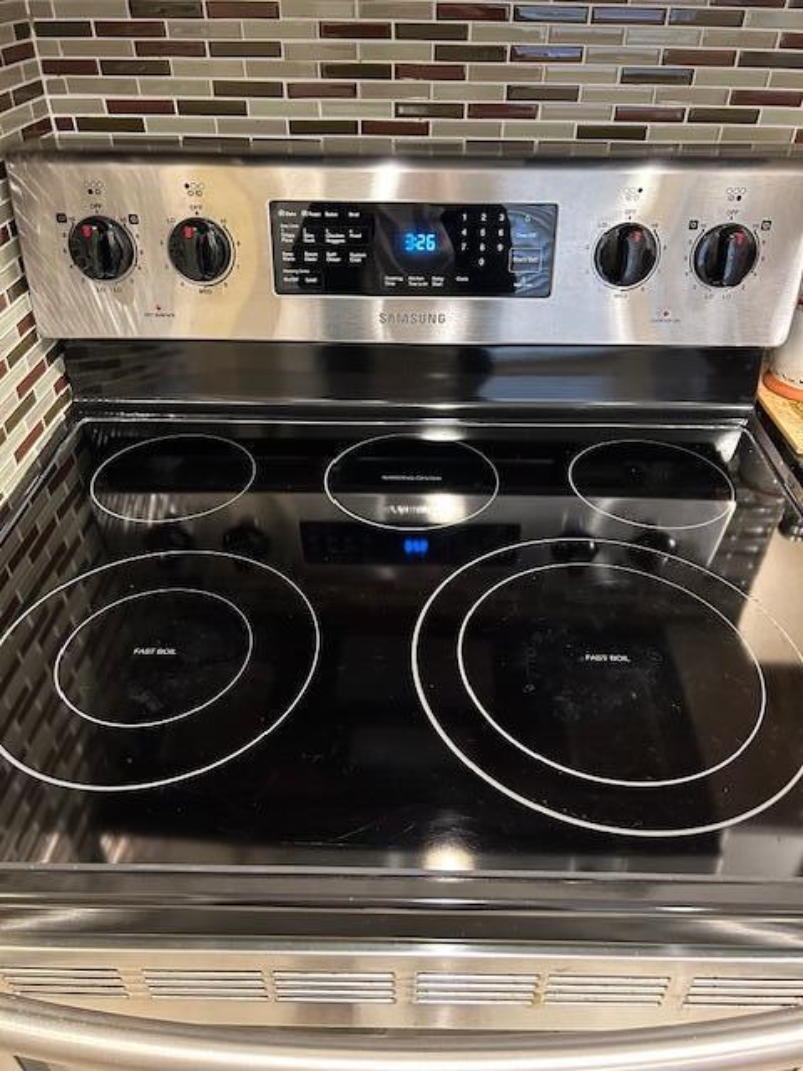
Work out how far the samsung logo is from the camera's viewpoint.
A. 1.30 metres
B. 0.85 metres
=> A
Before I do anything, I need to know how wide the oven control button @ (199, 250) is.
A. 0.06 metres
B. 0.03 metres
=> A
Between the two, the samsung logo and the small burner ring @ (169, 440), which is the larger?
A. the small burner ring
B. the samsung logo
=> A
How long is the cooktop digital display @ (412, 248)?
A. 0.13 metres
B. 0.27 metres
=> B
